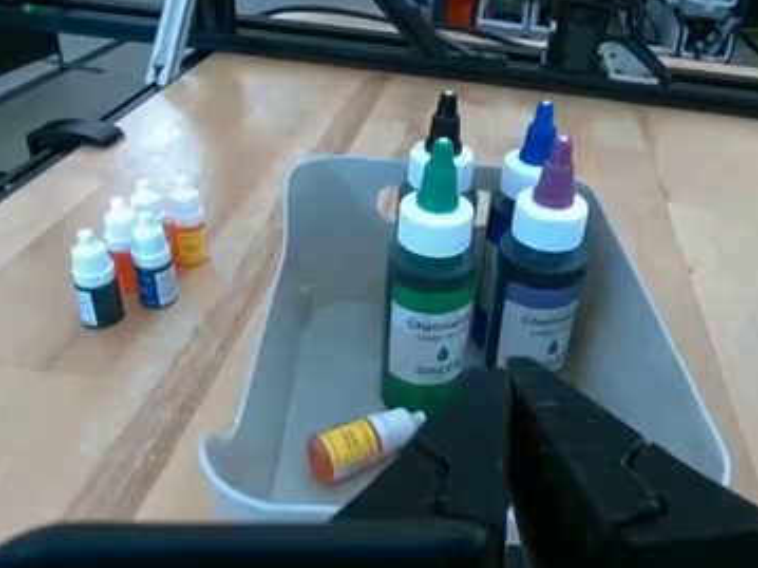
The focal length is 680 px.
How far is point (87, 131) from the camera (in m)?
0.489
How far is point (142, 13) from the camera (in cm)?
70.8
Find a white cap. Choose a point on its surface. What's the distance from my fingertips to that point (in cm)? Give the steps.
Where the fingertips would meet: at (504, 380), depth ≈ 10.9 cm
White cap: at (93, 269), depth ≈ 31.0 cm
Ahead = object depth - fingertip depth = 31.0 - 10.9 = 20.1 cm
Right of the fingertips ≈ -16.8 cm
Down from the fingertips ≈ -1.6 cm
Straight-line distance = √(ahead² + right² + down²) = √(20.1² + (-16.8)² + (-1.6)²) = 26.2 cm
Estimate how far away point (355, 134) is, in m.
0.544
